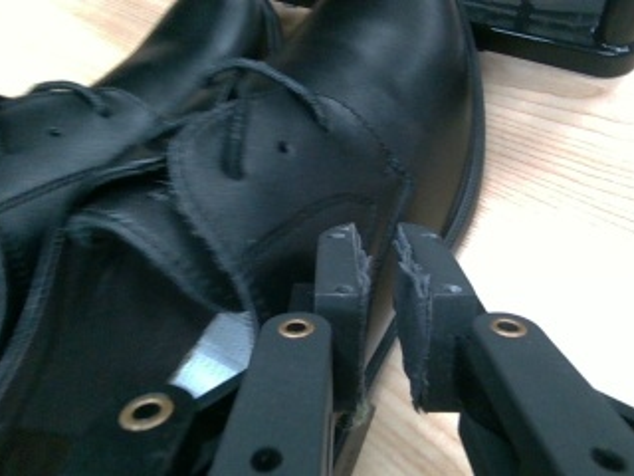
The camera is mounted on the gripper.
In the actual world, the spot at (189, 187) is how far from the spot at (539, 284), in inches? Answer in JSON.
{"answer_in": 5.4}
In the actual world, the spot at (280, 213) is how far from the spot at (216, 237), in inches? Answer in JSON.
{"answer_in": 0.6}
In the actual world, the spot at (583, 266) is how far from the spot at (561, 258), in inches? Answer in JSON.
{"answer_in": 0.3}
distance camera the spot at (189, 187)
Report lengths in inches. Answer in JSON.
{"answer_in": 3.2}
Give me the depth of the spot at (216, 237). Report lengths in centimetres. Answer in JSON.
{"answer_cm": 8.3}
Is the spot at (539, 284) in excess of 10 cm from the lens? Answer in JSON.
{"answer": true}
